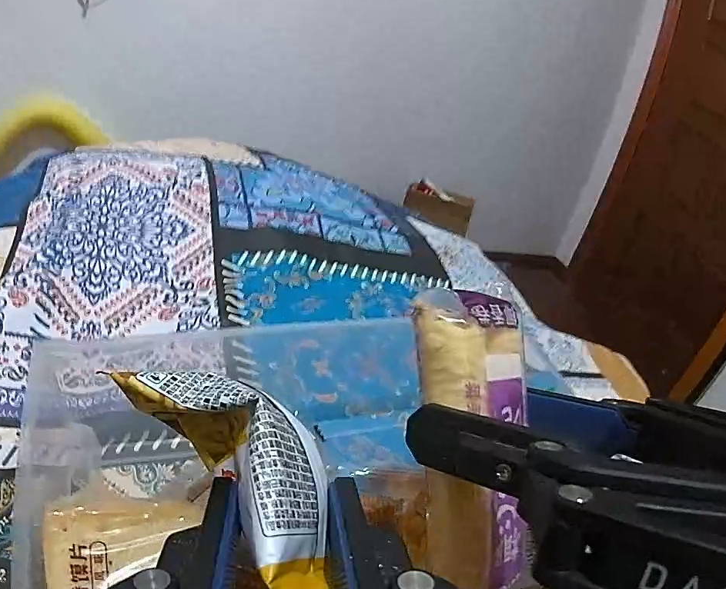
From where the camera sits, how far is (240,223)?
0.39 m

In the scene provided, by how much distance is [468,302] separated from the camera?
0.15 metres

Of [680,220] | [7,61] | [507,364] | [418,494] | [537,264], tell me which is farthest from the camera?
[537,264]

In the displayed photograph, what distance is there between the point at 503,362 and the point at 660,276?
1980 millimetres

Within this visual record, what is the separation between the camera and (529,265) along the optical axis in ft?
7.02

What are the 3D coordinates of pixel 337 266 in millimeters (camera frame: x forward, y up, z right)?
(406, 24, -21)

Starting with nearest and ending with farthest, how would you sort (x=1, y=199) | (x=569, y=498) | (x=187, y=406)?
(x=569, y=498) → (x=187, y=406) → (x=1, y=199)

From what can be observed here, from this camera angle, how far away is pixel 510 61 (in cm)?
145.2

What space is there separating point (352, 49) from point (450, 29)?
1.116ft

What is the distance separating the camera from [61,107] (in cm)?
92.6

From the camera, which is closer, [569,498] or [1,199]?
[569,498]

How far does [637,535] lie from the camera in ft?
0.20

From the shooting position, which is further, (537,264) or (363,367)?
(537,264)

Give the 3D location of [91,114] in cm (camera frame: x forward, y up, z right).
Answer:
(98.7, 48.2, -64.9)

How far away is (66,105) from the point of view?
3.060ft

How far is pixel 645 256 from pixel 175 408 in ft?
6.90

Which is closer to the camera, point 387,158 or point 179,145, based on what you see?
point 179,145

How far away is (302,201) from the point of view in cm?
44.7

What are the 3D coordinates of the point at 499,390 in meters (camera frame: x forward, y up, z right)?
(0.141, -0.028, 0.043)

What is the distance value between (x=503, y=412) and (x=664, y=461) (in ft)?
0.20

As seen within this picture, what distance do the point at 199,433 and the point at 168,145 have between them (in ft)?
1.59

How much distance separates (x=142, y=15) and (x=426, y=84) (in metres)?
0.84

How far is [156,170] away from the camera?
395 mm
